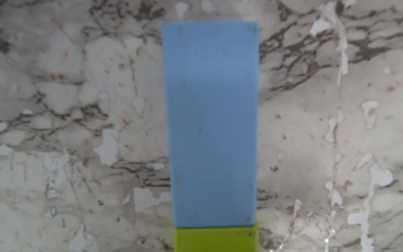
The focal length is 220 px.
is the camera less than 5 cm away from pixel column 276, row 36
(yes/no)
no
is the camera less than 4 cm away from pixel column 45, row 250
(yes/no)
no
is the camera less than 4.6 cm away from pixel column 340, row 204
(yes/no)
no
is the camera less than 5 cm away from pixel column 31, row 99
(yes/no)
no
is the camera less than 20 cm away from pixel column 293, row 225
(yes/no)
yes
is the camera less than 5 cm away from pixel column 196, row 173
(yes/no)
no
